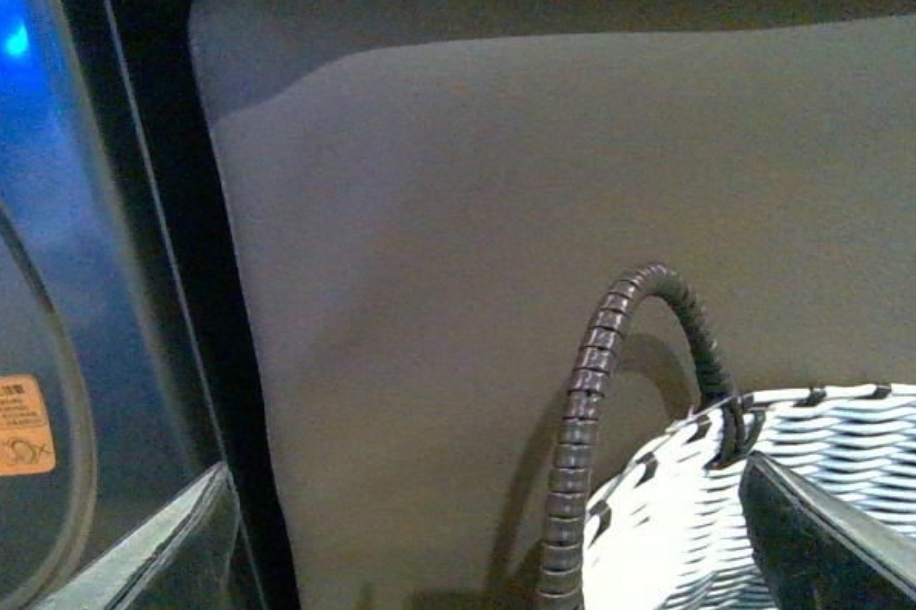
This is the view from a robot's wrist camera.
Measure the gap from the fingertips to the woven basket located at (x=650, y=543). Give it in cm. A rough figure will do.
My estimate: 18 cm.
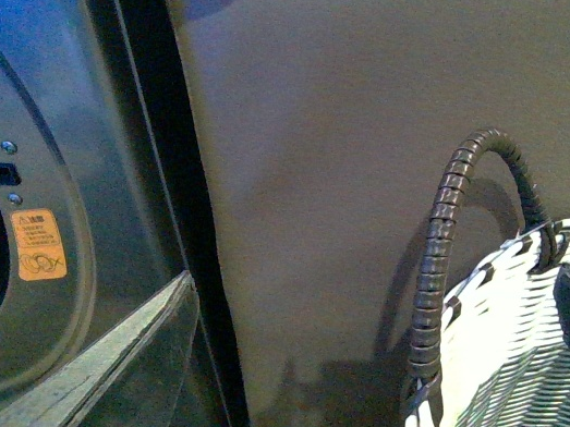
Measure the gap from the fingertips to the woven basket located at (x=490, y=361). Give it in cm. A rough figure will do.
My estimate: 22 cm.
